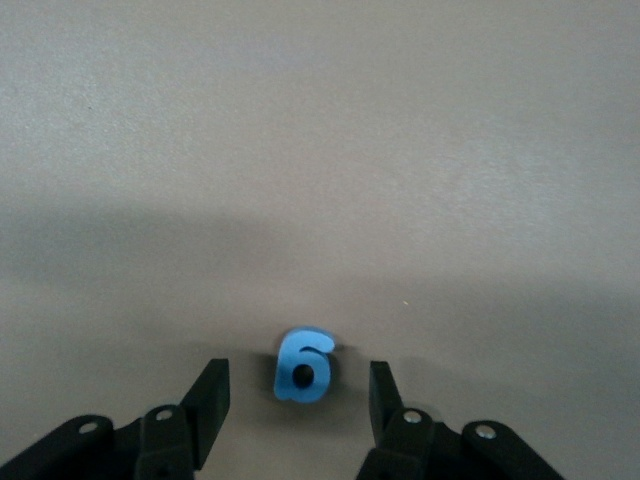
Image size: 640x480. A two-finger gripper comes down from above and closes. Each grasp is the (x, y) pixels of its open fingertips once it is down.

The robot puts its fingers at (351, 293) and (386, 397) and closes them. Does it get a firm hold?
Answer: No

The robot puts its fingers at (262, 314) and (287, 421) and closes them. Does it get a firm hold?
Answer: No

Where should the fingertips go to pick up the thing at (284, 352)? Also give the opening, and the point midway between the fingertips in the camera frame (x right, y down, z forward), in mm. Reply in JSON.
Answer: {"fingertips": [[253, 353], [354, 369]], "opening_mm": 45, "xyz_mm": [-8, 52, 173]}

